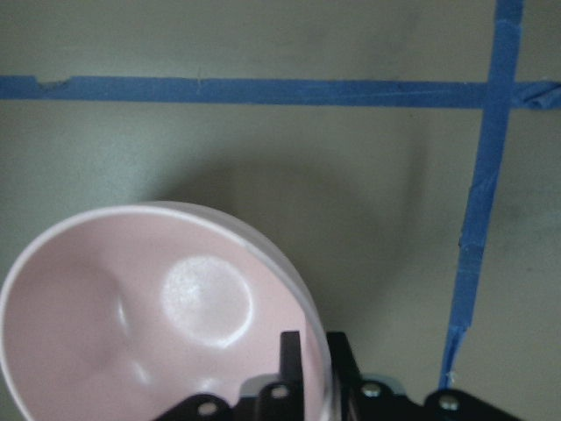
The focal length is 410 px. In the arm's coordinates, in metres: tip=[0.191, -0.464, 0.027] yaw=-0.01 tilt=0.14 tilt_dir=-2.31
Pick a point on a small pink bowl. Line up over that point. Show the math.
Small pink bowl: pixel (138, 307)
Where the gripper would land: (312, 358)
Gap right in the image: about -0.078 m
Gap up in the image: about 0.011 m
Image right, in the arm's axes = (cos(yaw), sin(yaw)) = (cos(-0.01), sin(-0.01)) = (1.000, -0.010)
Image up, in the arm's axes = (-sin(yaw), cos(yaw)) = (0.010, 1.000)
Move = gap right * image right + gap up * image up = -0.078 * (1.000, -0.010) + 0.011 * (0.010, 1.000) = (-0.078, 0.012) m
New position = tip + move = (0.191, -0.464) + (-0.078, 0.012) = (0.113, -0.452) m
Length of the move = sqrt((-0.078)^2 + 0.012^2) = 0.079 m
Lined up before moving (within 0.02 m)? 0.079 >= 0.02, so no
